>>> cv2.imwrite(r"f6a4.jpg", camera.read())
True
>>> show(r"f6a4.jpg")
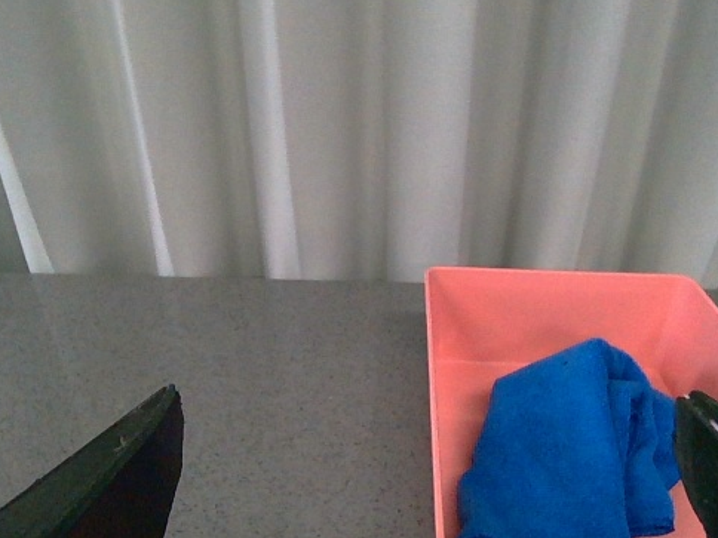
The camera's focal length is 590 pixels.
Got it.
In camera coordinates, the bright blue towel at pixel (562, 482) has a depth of 0.386 metres.
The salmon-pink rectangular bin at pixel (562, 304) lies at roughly 0.557 metres from the camera.
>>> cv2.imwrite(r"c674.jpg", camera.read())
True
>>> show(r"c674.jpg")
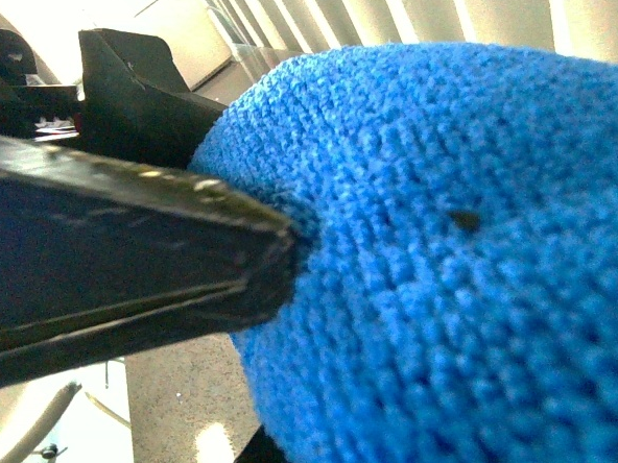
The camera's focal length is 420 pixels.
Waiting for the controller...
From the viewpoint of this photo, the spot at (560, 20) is 0.472 metres away.
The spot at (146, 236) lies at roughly 0.060 metres from the camera.
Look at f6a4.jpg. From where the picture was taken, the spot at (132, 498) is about 0.082 metres away.
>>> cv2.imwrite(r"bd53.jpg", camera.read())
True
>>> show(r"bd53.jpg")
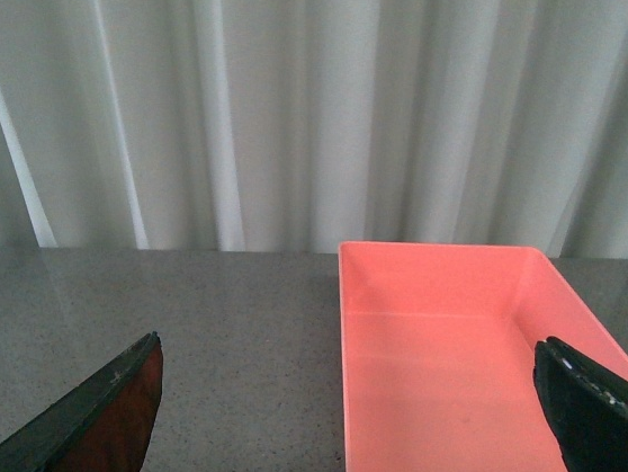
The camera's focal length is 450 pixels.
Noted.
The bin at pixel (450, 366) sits 0.516 metres from the camera.
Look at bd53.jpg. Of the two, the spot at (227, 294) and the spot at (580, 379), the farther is the spot at (227, 294).
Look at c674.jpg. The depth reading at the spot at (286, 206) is 0.070 metres.
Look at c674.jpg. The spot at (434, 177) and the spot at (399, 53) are 0.029 metres apart.
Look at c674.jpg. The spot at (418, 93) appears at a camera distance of 0.071 metres.
